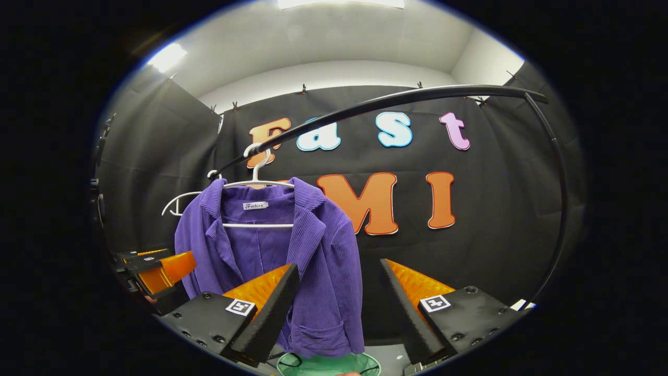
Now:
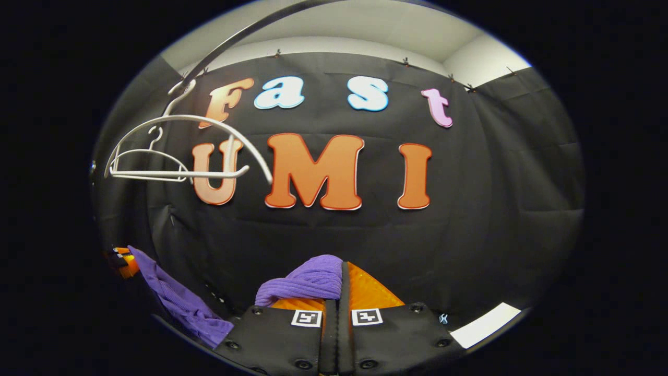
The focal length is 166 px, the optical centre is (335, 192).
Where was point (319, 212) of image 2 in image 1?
[365, 238]
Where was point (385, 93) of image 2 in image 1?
[408, 126]
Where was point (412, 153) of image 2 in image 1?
[437, 180]
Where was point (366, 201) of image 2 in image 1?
[402, 225]
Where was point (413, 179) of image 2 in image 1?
[439, 203]
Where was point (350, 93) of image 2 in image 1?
[380, 131]
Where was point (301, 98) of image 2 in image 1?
[338, 140]
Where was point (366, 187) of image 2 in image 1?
[401, 214]
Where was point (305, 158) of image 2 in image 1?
[349, 195]
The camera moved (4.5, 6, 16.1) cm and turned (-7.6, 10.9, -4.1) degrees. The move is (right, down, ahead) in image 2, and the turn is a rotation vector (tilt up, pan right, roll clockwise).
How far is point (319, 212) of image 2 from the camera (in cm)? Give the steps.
Match in image 1: (365, 238)
Lens distortion: too large to triangulate
Depth by eye: about 66.2 cm
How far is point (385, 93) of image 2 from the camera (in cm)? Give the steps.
Match in image 1: (408, 126)
Lens distortion: too large to triangulate
Depth by eye: about 71.3 cm
